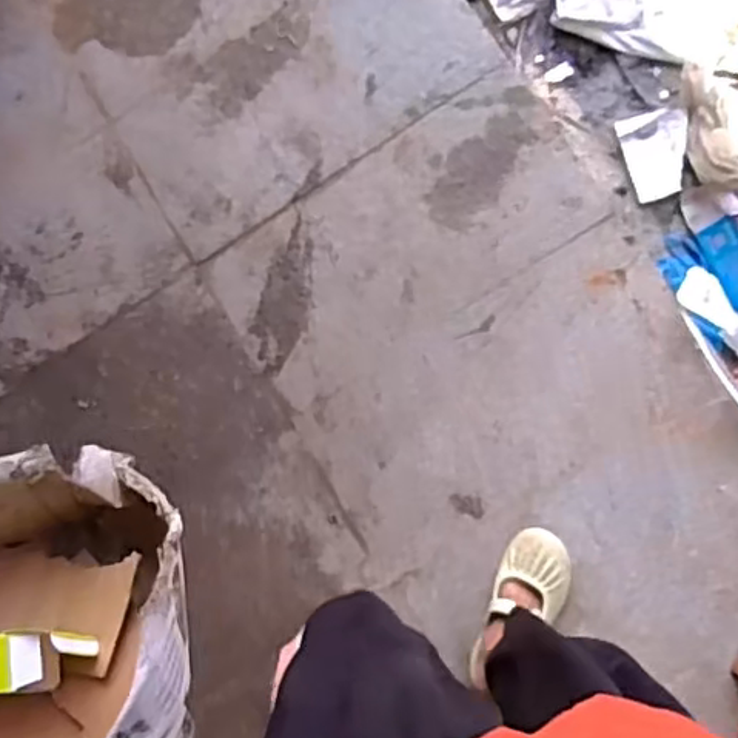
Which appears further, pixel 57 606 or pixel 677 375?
pixel 677 375

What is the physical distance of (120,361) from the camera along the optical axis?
1380mm

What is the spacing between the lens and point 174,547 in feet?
2.429

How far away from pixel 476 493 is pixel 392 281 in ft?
1.141

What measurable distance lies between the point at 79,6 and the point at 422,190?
66.3 cm

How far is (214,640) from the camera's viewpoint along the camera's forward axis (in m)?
1.281

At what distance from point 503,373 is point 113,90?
2.572 feet

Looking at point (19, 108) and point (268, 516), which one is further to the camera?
point (19, 108)

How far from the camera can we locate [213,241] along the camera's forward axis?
1.403 m

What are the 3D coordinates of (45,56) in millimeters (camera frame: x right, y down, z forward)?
(-544, -520, 1478)

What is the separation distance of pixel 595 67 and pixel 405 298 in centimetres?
51.0

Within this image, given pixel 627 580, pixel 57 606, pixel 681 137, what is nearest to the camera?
pixel 57 606

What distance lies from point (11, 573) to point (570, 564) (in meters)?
0.749

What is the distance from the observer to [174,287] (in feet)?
4.596

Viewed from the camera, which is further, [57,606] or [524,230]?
[524,230]

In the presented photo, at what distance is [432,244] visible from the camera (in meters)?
1.356

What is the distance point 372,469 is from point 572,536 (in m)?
0.308

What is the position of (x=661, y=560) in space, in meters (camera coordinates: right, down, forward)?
(0.417, 0.276, 1.255)

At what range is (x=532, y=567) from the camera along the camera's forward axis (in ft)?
3.977

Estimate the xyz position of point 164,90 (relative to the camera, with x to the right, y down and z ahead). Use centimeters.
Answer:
(-33.6, -45.1, 144.3)

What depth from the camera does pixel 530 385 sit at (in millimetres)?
1313

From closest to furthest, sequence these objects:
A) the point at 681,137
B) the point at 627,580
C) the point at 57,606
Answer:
the point at 57,606 → the point at 627,580 → the point at 681,137

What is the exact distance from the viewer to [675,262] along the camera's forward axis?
4.637 ft
